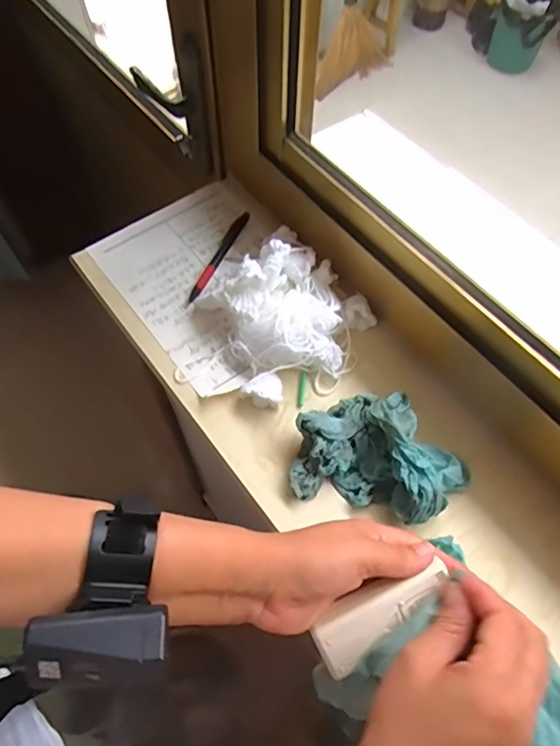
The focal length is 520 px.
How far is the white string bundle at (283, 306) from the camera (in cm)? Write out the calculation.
Opposite edges: (192, 373), (315, 252)
True size across the view ≈ 16.9 cm
Apparent size = √((315 - 192)² + (373 - 252)²) = 173 px
Depth = focal length · true size / apparent size = 520 · 16.9 / 173 = 50.8 cm
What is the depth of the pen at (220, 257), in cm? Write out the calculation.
Opposite edges: (247, 212), (186, 304)
True size across the view ≈ 12.4 cm
Apparent size = √((247 - 186)² + (304 - 212)²) = 110 px
Depth = focal length · true size / apparent size = 520 · 12.4 / 110 = 58.6 cm
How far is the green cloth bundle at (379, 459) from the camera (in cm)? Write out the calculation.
Opposite edges: (288, 472), (469, 472)
True size across the view ≈ 15.8 cm
Apparent size = 469 - 288 = 181 px
Depth = focal length · true size / apparent size = 520 · 15.8 / 181 = 45.4 cm
